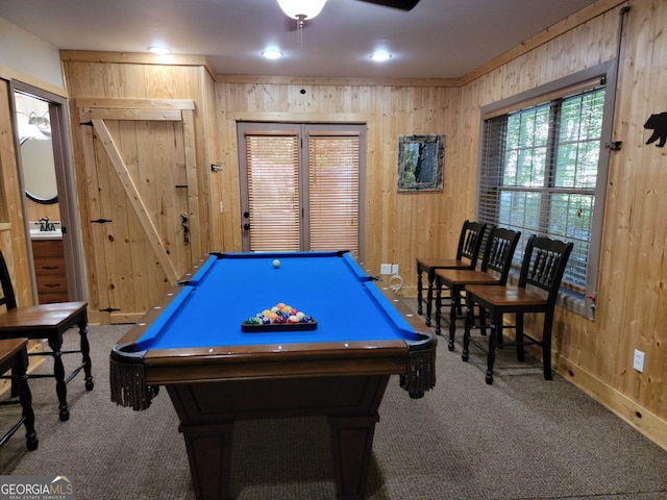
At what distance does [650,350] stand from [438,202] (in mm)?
2912

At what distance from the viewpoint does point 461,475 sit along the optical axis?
1984 millimetres

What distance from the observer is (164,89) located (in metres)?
3.82

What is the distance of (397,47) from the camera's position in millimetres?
3549

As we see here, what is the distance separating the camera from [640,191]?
2338 mm

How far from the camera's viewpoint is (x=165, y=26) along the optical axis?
305 centimetres

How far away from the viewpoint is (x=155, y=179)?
12.8 feet

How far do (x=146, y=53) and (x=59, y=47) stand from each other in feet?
2.29

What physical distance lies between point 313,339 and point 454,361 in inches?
80.4

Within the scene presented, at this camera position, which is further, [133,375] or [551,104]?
[551,104]

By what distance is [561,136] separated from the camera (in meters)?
3.13

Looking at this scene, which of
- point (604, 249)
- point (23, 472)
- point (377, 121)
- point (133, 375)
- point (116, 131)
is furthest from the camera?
point (377, 121)

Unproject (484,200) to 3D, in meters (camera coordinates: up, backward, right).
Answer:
(0.51, -4.27, 1.55)

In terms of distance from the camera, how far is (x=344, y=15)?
282 cm

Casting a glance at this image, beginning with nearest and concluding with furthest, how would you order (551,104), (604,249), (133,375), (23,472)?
1. (133,375)
2. (23,472)
3. (604,249)
4. (551,104)

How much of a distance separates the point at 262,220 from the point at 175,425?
2.73 m

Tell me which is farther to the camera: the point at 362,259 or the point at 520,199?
the point at 362,259

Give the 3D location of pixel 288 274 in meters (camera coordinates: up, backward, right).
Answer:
(-0.16, -2.73, -0.30)

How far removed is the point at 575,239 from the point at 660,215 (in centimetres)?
76

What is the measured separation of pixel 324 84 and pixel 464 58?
4.93 feet

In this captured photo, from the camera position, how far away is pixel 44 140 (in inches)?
190

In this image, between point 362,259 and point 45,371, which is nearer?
point 45,371

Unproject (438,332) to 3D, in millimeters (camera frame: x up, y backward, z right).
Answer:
(-764, -3814, 966)
